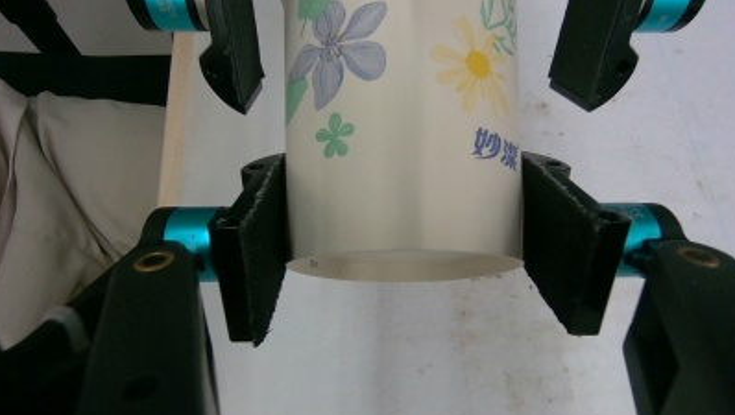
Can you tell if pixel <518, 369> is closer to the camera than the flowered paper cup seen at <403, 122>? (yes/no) no
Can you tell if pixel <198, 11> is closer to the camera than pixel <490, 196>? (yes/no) no
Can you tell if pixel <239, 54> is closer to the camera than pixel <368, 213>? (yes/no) no
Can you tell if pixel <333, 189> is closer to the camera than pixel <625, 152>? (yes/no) yes
